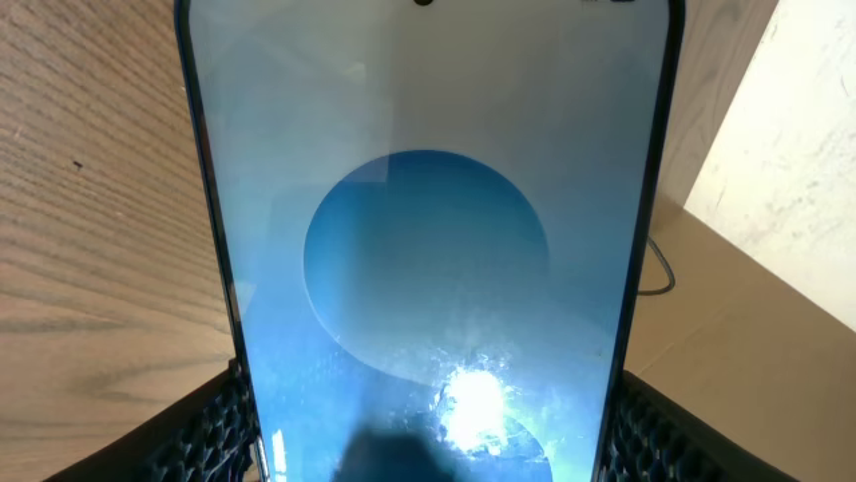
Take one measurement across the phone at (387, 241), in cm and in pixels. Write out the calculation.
True span ≈ 7.5 cm
Edges: (216, 241), (644, 241)
Span in the image = 644 - 216 = 428 px
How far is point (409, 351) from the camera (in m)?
0.083
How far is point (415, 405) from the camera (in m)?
0.087
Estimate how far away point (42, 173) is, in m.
0.144
